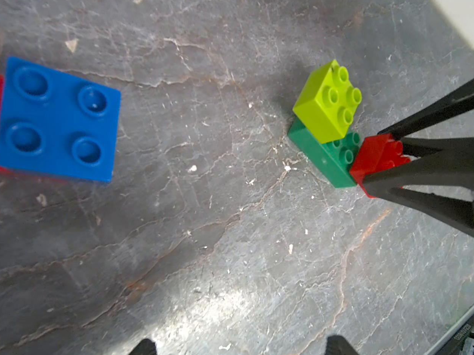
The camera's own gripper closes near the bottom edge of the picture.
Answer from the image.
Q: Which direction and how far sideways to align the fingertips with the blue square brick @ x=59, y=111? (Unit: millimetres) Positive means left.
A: +58
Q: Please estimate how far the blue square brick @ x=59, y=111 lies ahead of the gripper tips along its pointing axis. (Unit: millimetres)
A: 24
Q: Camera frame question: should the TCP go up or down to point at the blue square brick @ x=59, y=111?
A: up
